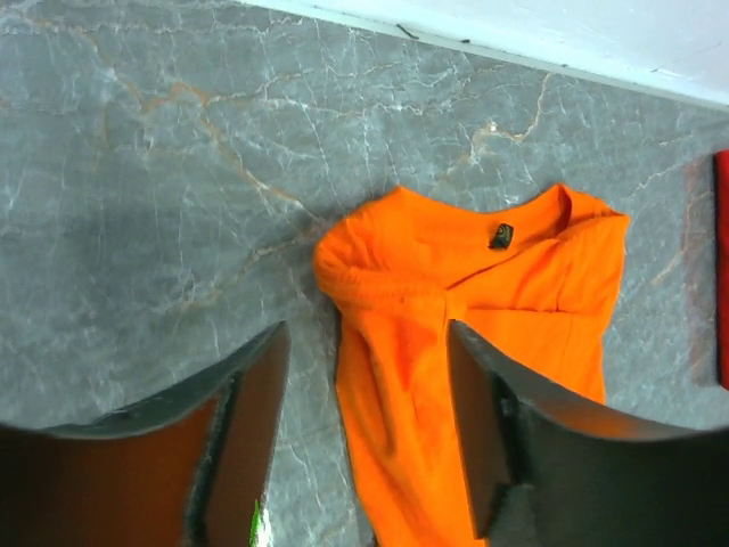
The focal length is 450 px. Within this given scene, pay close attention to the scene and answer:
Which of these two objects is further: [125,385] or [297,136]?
[297,136]

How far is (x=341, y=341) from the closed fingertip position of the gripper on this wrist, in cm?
6.5

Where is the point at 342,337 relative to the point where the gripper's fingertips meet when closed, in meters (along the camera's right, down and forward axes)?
(-0.012, 0.011, 0.062)

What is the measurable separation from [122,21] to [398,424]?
191mm

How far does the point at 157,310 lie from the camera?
0.168 m

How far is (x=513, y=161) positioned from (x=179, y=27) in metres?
0.201

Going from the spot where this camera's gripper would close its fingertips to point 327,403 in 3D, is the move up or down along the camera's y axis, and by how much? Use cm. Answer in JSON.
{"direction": "down", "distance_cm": 4.1}

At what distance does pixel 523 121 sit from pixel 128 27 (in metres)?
0.228

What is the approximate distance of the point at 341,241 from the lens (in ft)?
0.639

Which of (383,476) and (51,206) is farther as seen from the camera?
(383,476)

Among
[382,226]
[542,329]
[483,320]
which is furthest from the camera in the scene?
[542,329]

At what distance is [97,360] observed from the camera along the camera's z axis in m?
0.156

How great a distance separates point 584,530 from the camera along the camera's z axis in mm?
59

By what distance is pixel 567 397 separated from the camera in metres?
0.083

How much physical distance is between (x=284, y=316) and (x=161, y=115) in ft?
0.306

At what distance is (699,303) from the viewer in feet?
1.449

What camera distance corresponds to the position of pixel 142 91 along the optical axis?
0.165m

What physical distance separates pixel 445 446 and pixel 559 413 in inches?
5.83

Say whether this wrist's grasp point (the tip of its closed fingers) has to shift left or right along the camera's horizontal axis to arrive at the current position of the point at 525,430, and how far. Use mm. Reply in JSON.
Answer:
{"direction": "right", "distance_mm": 27}

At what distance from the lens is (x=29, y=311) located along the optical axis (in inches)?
5.74

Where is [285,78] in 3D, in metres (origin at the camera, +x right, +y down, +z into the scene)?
(-0.038, -0.088, 0.197)

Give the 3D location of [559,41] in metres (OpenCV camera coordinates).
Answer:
(0.128, -0.158, 0.298)

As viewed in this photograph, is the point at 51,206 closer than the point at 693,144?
Yes

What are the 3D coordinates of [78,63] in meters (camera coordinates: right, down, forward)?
(-0.102, -0.074, 0.154)

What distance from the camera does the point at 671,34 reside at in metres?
0.307

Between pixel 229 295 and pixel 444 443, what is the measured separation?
11.9 cm

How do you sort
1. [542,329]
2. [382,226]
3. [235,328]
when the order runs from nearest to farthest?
1. [235,328]
2. [382,226]
3. [542,329]
